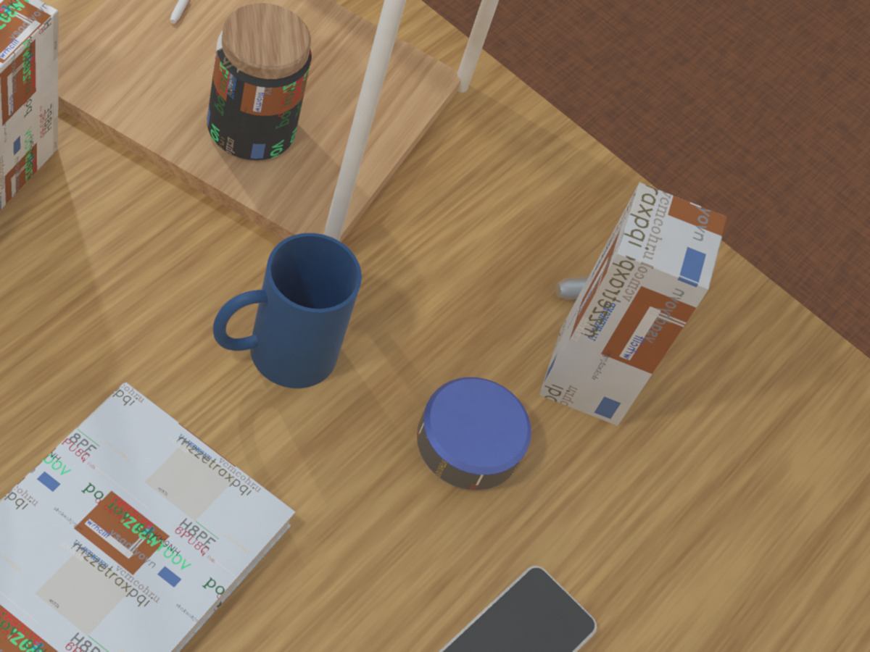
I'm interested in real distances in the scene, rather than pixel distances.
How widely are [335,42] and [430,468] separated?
0.425m

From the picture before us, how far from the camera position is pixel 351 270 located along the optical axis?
3.655ft

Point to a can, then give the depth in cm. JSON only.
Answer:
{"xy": [473, 433], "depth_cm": 113.9}

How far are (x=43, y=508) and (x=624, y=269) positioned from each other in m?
0.441

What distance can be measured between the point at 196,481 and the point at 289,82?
0.326 metres

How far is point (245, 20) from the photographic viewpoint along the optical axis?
3.866 feet

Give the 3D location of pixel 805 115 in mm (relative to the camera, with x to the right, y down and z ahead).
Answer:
(583, -331, 2347)

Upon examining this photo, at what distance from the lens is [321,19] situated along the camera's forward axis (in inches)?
53.47

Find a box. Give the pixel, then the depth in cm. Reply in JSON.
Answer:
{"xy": [634, 303], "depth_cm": 108.1}

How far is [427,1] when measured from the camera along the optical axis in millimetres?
2303

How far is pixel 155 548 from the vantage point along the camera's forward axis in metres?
1.047

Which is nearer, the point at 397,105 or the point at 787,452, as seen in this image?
the point at 787,452

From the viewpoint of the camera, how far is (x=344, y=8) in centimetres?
137.1

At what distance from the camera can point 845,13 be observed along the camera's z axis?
2496mm

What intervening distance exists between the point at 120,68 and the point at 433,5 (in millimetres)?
1092

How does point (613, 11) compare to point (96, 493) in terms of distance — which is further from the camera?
point (613, 11)

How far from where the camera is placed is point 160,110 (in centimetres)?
126.4

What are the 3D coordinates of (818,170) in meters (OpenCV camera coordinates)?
(0.588, -0.238, 2.289)

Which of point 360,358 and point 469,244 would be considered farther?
point 469,244
